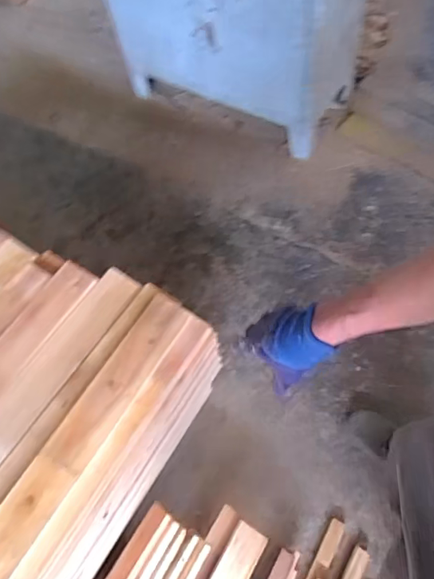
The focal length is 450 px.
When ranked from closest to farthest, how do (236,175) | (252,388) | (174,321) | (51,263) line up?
(174,321)
(51,263)
(252,388)
(236,175)

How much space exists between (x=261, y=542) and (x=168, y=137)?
1.376m

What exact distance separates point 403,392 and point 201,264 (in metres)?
0.734

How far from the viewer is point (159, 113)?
6.512 ft

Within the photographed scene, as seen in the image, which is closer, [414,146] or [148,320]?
[148,320]

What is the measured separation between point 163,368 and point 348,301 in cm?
39.6

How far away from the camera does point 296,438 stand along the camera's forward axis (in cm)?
126.8

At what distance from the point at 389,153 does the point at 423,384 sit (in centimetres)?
88.8

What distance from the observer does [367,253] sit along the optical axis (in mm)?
1457

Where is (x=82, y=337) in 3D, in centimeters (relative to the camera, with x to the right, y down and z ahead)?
(-24.6, 7.9, 87.9)

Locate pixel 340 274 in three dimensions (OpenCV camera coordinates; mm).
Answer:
(403, -59, 1442)

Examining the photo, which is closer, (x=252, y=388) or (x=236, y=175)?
(x=252, y=388)

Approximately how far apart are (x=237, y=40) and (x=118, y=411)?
1.130 m

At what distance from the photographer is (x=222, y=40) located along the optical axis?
1360 millimetres

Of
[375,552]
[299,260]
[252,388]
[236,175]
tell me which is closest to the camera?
[375,552]

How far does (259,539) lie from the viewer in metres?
1.078

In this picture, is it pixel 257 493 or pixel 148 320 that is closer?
pixel 148 320

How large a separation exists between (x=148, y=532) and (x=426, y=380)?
0.817 metres

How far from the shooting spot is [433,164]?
62.32 inches

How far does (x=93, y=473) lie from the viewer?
0.768 m

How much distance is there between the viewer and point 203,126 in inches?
75.95

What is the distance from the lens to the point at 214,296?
1.424m

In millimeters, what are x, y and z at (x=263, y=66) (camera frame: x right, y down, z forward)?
(148, -705, 1326)
